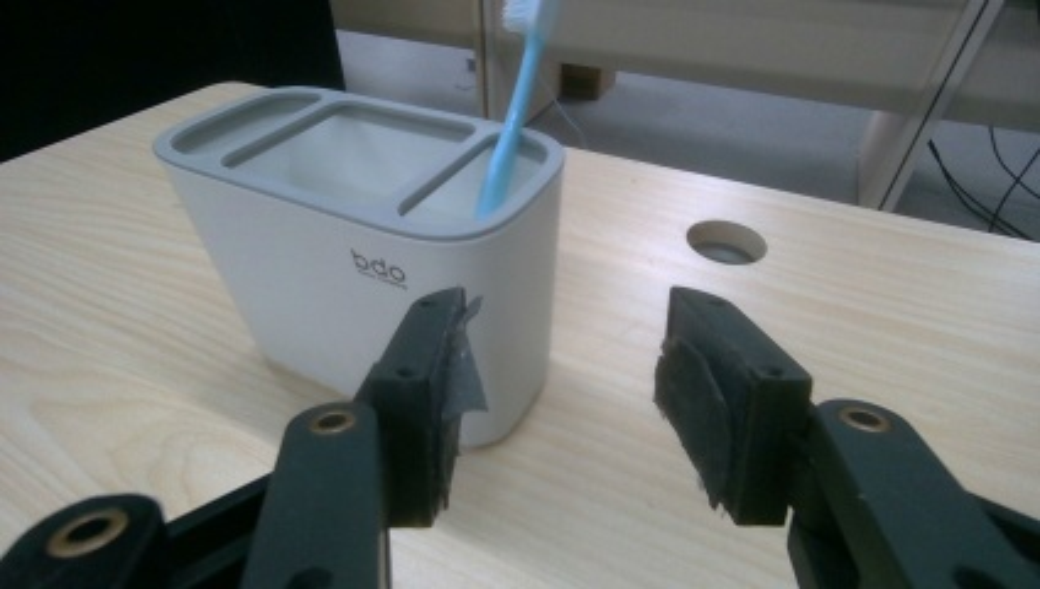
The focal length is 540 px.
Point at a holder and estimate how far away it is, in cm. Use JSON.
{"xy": [305, 263], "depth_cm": 18.6}
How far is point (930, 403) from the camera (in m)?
0.241
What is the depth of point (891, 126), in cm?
146.8
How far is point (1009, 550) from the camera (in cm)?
4.9
